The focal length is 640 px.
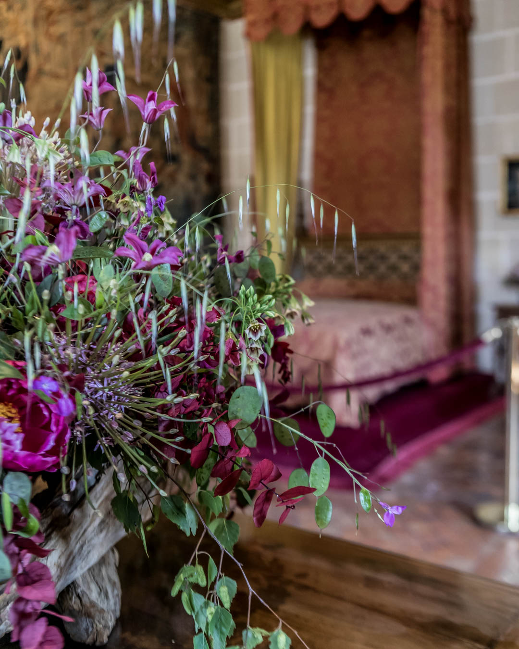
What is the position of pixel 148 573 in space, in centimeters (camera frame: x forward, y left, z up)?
(118, 20, -46)

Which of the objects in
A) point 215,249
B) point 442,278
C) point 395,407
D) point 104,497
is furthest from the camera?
point 442,278

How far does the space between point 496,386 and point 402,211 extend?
1975 mm

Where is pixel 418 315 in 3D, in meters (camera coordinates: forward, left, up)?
(5.39, -1.33, 0.07)

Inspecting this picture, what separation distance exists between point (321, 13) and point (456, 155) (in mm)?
1629

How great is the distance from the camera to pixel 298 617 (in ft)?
3.45

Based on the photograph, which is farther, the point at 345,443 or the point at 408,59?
the point at 408,59

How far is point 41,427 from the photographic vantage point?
0.69 m

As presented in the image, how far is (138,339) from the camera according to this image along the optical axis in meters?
0.69

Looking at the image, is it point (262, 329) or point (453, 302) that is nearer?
point (262, 329)

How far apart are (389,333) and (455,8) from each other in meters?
2.82

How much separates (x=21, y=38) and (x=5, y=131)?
206 inches

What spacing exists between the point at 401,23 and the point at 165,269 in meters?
6.22

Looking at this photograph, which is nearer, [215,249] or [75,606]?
[75,606]

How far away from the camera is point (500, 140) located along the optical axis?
5.90 meters

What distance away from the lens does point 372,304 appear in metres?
5.59

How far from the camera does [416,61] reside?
6070 millimetres

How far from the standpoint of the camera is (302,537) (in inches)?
54.1

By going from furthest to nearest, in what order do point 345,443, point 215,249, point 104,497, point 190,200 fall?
point 190,200
point 345,443
point 215,249
point 104,497

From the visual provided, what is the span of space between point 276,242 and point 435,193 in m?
1.77

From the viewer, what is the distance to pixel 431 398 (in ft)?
15.8

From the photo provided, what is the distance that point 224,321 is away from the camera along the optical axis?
73 cm

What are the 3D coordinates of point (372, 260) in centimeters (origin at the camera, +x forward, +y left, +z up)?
(656, -115, 65)
